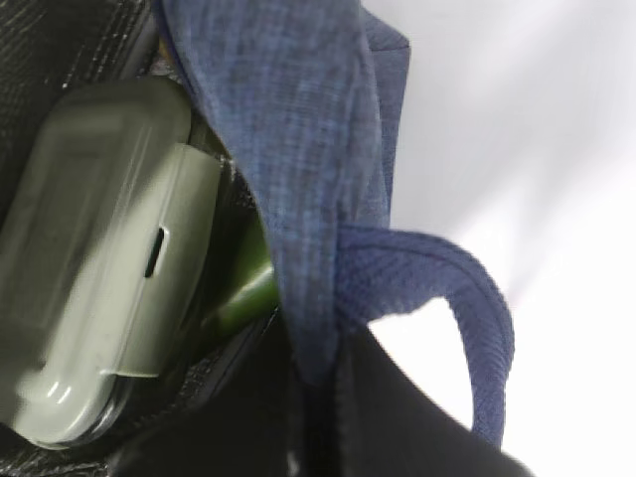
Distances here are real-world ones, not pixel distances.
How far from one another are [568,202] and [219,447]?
8.77 inches

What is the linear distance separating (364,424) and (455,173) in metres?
0.198

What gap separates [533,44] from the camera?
0.234 m

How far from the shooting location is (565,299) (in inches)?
9.49

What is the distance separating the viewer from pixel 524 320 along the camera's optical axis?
246 millimetres

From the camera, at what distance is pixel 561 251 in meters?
0.240

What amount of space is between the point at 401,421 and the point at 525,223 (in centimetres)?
19.8

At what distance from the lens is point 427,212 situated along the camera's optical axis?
253 millimetres

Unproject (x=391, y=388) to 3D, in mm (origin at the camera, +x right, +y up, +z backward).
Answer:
(11, -26, -77)

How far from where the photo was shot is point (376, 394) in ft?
0.248

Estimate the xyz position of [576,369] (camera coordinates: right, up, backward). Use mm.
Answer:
(127, -73, -243)

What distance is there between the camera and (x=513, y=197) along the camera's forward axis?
9.55 inches

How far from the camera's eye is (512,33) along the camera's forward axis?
0.235 metres

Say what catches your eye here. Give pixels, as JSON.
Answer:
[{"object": "cucumber", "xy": [242, 293]}, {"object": "lunch box", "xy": [98, 257]}]

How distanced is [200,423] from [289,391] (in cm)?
1.5
